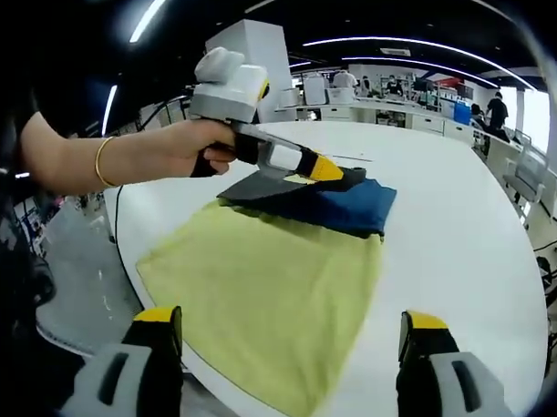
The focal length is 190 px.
Operator: Estimate depth: pixel column 225, row 309. Answer in a sentence.
Robot: The distance between the lens and pixel column 225, row 309 is 195 mm.
Operator: Depth of pixel column 416, row 248 from the viewer? Use a full sentence.
Robot: The distance between the camera and pixel column 416, row 248 comes out to 212 mm.
Operator: As seen in the photo, which lies farther from the camera: pixel column 438, row 150 or pixel column 266, row 206? Answer in a sentence.
Robot: Of pixel column 438, row 150 and pixel column 266, row 206, the camera is farther from pixel column 438, row 150.
Operator: 100 mm: is pixel column 324, row 213 farther than that from the camera? (Y/N)
Robot: Y.
Operator: Depth of pixel column 138, row 216 from the viewer? Answer in a sentence.
Robot: The z-distance from the camera to pixel column 138, row 216 is 464 mm.
Operator: What's the camera's distance to pixel column 438, row 155? Answer in a sentence.
Robot: The z-distance from the camera to pixel column 438, row 155 is 475 mm.
Operator: Roughly how far is pixel column 438, row 150 from pixel column 324, row 213 in the actual scene? Answer in a sentence.
Robot: The distance separating pixel column 438, row 150 and pixel column 324, row 213 is roughly 608 mm.
